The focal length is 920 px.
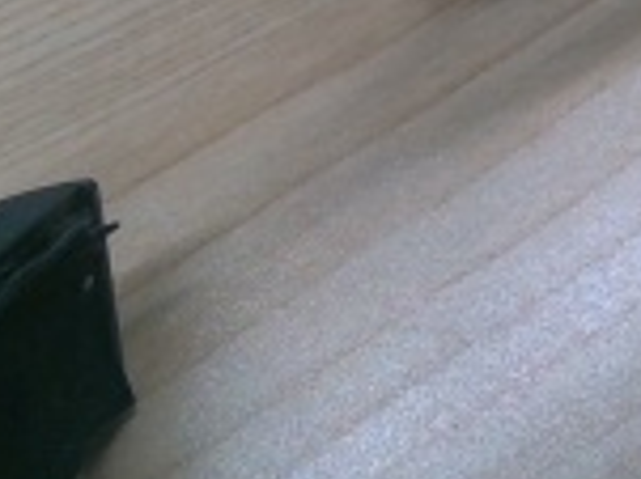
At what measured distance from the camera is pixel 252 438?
9.8 cm

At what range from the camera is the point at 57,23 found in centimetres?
12.1

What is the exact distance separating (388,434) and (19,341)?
3.8 cm

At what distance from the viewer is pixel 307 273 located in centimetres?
10.4

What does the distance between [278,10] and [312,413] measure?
0.167 feet

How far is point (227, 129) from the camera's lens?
4.41 inches

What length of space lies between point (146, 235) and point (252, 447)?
1.07 inches

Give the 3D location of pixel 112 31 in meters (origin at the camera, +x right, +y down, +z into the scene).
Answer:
(-0.026, -0.026, 0.120)

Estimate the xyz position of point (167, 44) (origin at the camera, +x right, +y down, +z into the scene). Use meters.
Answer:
(-0.019, -0.025, 0.118)

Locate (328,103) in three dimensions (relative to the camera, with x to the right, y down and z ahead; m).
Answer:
(0.001, -0.016, 0.111)

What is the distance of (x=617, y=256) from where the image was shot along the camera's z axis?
0.10 meters

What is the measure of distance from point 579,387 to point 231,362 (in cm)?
3.7

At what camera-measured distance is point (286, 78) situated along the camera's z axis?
11.3cm

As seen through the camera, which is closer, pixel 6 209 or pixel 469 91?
pixel 6 209

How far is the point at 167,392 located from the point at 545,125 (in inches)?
2.02

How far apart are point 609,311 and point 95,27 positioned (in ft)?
0.24

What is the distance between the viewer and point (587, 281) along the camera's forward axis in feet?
0.32

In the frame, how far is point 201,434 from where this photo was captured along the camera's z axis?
0.10 metres

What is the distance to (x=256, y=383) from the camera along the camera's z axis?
100 millimetres
